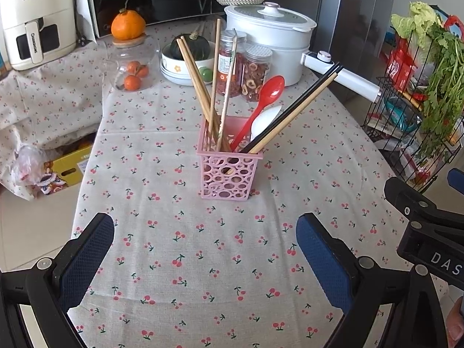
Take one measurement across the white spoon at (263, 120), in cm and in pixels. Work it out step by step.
Real size ≈ 5.0 cm
Edges: (250, 134), (278, 105)
Size in the image = sqrt((278 - 250)^2 + (134 - 105)^2) = 40 px
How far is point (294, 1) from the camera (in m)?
0.631
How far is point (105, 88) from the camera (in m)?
0.581
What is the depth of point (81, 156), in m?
0.653
